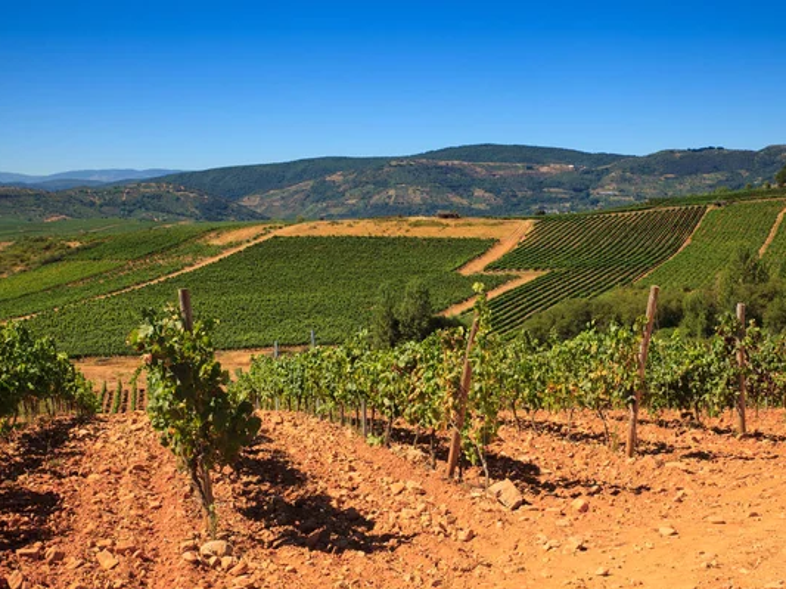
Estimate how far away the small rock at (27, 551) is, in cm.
710.9
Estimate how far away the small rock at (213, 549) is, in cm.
753.5
